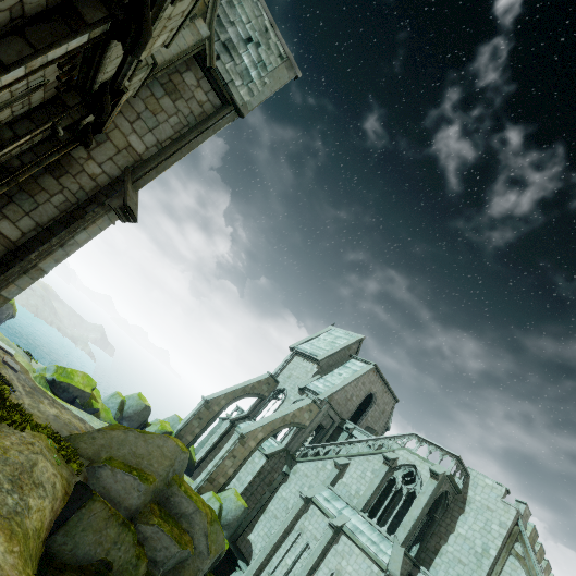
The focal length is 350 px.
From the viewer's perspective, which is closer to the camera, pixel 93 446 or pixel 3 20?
pixel 3 20

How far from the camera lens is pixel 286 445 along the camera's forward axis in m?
28.3

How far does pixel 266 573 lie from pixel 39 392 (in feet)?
59.1

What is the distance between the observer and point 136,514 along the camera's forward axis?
52.0 ft

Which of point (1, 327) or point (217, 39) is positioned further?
point (1, 327)

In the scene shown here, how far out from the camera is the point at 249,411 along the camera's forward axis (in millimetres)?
34084

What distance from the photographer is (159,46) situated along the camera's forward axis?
7.96 metres

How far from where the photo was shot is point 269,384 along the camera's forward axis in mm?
34869

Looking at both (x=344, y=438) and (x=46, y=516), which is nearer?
(x=46, y=516)

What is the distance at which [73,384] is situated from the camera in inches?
944

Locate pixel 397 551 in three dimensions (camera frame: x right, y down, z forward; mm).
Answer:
(6348, 15208, 18693)

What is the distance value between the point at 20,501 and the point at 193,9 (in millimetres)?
14176

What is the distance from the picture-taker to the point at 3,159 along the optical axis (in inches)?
363

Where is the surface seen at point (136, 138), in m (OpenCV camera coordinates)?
(-4.93, -4.82, 12.08)

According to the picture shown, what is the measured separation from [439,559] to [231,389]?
20.7 meters

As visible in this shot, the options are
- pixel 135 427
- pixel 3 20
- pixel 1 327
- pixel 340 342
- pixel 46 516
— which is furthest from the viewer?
pixel 1 327

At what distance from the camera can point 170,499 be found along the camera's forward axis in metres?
17.5

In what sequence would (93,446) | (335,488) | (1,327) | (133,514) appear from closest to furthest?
(133,514), (93,446), (335,488), (1,327)

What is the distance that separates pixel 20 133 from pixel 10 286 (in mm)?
5172

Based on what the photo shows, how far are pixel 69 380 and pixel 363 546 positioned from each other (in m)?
21.7

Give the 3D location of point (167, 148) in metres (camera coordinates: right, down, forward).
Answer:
(-4.10, -4.70, 12.54)

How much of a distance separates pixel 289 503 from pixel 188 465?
412 inches

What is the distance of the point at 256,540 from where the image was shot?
24.4 meters
